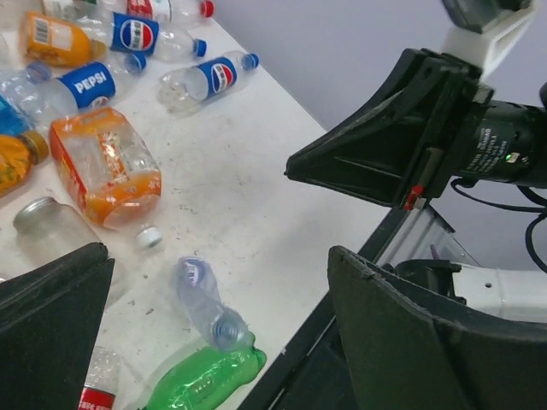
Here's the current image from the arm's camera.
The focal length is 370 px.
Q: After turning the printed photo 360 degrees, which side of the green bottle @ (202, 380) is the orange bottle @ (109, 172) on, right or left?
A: left
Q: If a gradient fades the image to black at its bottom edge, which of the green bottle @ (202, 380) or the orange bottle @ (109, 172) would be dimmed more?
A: the green bottle
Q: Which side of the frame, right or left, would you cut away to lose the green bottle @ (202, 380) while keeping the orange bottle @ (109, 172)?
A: right
